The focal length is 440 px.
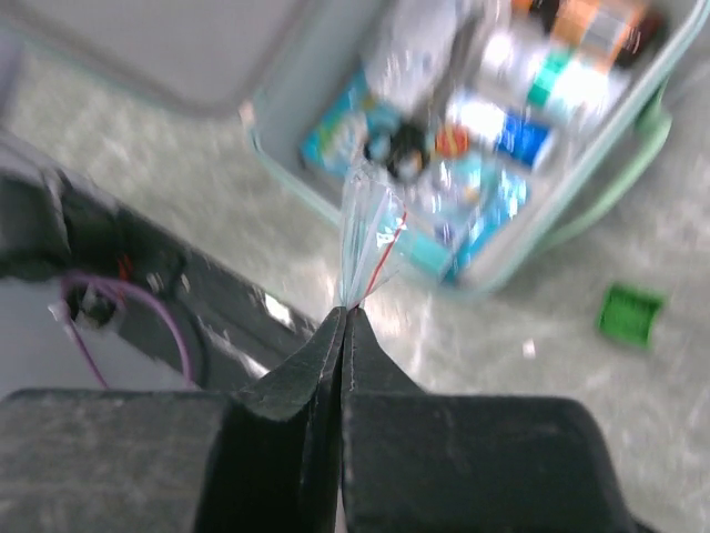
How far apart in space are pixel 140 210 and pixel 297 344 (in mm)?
238

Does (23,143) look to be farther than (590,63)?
Yes

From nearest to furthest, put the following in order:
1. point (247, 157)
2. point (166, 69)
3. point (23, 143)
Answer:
point (166, 69) → point (247, 157) → point (23, 143)

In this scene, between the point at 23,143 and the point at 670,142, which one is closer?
the point at 670,142

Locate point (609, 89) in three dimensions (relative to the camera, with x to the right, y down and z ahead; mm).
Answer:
(164, -116, 287)

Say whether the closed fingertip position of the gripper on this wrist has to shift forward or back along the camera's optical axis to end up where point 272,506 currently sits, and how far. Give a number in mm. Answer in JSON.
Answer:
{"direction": "back", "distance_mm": 99}

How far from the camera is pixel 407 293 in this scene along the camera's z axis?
37.7cm

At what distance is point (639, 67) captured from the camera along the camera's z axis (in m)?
0.289

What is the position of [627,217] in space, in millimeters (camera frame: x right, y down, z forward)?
(198, -35, 325)

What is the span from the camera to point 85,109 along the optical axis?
50.8 cm

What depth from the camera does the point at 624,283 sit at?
32.4 centimetres

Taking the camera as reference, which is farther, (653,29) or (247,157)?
(247,157)

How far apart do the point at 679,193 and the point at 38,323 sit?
66.2cm

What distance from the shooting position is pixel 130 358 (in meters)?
0.468

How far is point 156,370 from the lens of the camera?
0.457 meters

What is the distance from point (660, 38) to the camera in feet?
0.942

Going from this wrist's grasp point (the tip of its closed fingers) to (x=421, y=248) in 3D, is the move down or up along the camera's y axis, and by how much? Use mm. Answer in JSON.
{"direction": "up", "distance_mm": 31}

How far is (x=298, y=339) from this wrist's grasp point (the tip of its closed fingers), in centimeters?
27.0

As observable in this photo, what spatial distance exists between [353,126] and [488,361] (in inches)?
8.87

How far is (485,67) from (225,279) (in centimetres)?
30.2

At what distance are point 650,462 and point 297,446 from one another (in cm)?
36.6

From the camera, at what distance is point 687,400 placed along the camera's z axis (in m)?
0.309

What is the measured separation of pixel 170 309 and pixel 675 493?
0.464 metres

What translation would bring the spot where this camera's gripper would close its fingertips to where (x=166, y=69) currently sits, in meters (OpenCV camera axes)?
(-0.116, -0.139, 0.118)

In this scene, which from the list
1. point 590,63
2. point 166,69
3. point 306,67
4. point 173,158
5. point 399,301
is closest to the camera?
point 166,69

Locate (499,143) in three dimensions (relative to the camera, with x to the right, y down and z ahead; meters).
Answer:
(0.101, -0.090, 0.323)

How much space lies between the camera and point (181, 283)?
453 millimetres
